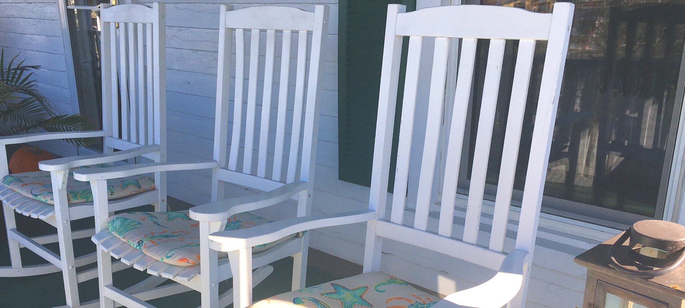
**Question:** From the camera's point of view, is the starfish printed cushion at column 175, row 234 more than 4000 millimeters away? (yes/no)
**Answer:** No.

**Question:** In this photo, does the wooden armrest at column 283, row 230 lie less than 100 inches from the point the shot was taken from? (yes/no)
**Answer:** Yes.

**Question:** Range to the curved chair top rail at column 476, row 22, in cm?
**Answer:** ~194.4 centimeters.

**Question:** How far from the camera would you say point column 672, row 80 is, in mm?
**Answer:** ~2267 millimeters.

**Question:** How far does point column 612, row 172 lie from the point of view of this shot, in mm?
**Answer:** ~2440 millimeters.

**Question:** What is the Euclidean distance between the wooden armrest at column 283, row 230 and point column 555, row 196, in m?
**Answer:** ~1.140 meters.

